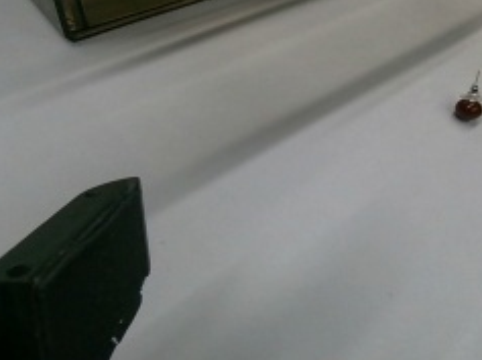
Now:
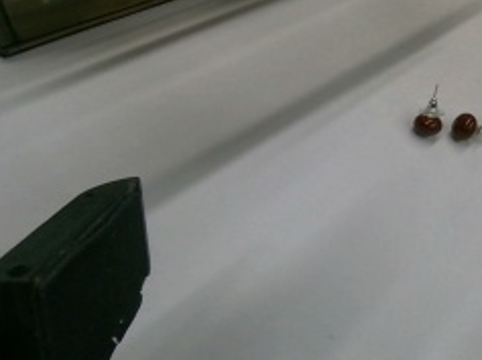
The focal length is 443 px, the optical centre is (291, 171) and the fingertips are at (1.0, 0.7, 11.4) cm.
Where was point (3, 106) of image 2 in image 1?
[74, 85]
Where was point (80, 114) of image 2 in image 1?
[144, 94]
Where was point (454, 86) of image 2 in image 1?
out of view
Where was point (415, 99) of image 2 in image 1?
[457, 86]
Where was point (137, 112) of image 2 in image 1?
[195, 94]
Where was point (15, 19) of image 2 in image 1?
[86, 7]
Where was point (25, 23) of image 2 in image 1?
[94, 11]
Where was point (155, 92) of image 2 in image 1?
[211, 76]
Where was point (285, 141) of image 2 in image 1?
[334, 122]
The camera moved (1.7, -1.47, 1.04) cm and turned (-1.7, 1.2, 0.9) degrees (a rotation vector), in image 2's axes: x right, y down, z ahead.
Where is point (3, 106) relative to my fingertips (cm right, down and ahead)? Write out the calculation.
In image 1: (74, 85)
Lens distortion: small
Without the rotation = (74, 85) rotated by (1.7, -1.2, -0.9) degrees = (60, 74)
Parallax in x = 60 − 3 = 57 px
Pixels from centre = 60 − 291 = -231 px
Depth = (focal length × move right − pixels from centre × move ahead) / parallax = (443 × 1.7 − (-231) × 1.04) / 57 = (753.1 − (-240.24)) / 57 = 993.34 / 57 = 17.4 cm
Right of the camera = (x − centre x) × depth / focal length = (3 − 291) × 17.4 / 443 = -11.3 cm
Down from the camera = (y − centre y) × depth / focal length = (106 − 171) × 17.4 / 443 = -2.6 cm
From the fingertips = (right, down, depth) − fingertips = (-11.3, -2.6, 17.4) − (1.0, 0.7, 11.4) = (-12.3, -3.3, 6.0) cm
Would closing now pinch that exact spot? no
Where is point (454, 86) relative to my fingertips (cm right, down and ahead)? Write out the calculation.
In image 1: out of view, so can't triangulate
Depth ≈ 20.9 cm
Right of the camera = (x − centre x) × depth / focal length = (454 − 291) × 20.9 / 443 = 7.7 cm
Down from the camera = (y − centre y) × depth / focal length = (86 − 171) × 20.9 / 443 = -4.0 cm
From the fingertips = (right, down, depth) − fingertips = (7.7, -4.0, 20.9) − (1.0, 0.7, 11.4) = (6.7, -4.7, 9.5) cm
Would closing now pinch that exact spot? no
